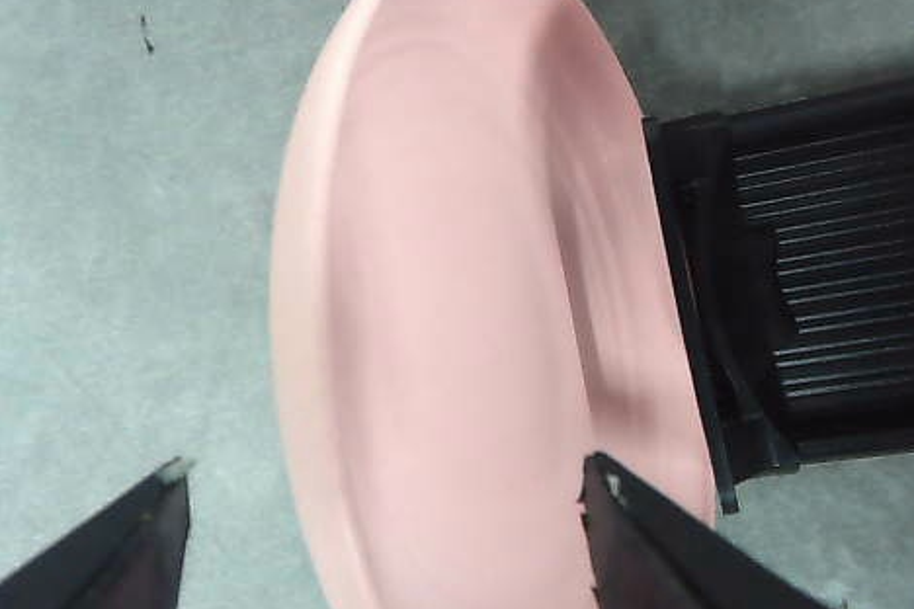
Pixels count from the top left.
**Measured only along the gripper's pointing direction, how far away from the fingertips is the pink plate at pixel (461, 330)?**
9.7 cm.

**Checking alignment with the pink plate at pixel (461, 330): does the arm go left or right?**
Right.

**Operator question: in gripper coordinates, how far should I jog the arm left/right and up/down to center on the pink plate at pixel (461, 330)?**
1.8 cm to the right; 2.0 cm down.

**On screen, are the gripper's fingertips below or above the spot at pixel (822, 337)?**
Below.

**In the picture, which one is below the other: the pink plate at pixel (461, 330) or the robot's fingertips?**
The robot's fingertips.

